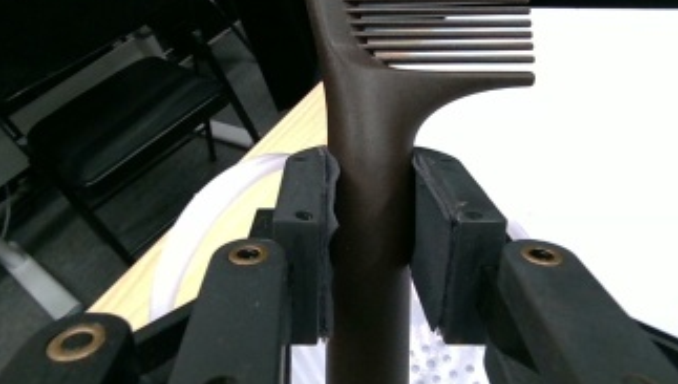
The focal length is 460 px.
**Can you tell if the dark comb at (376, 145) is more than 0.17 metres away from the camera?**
No.

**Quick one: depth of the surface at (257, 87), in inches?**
75 inches.

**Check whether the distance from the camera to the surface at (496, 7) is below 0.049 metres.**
No.

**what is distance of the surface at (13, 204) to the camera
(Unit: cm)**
161 centimetres.

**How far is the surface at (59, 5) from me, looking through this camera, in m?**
0.76 metres.

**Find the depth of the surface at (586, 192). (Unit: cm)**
28 centimetres.

